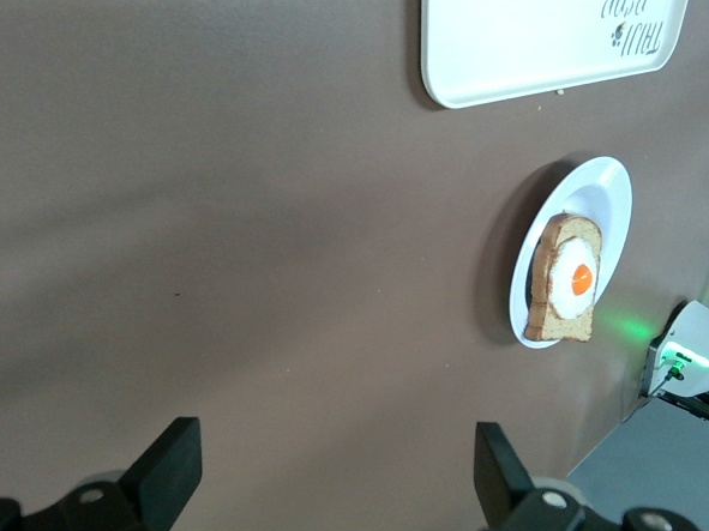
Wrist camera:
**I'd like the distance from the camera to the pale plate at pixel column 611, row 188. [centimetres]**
49.7 centimetres

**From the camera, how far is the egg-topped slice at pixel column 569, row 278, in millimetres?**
485 millimetres

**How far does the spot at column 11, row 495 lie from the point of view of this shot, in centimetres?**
27.0 centimetres

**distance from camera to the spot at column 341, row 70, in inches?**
11.7 inches

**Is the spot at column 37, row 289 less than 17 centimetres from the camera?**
no

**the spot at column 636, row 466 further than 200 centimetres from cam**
no

